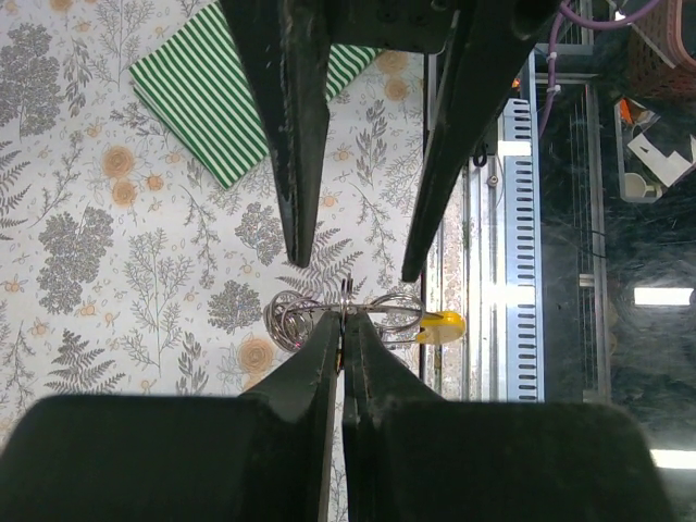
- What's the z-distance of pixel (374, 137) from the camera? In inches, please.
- 19.8 in
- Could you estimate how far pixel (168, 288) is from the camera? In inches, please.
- 19.0 in
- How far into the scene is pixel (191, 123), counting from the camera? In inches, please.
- 19.6 in
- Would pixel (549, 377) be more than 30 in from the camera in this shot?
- No
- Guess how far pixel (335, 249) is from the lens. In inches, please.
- 19.1 in
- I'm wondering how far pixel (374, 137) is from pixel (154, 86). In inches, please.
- 10.6 in
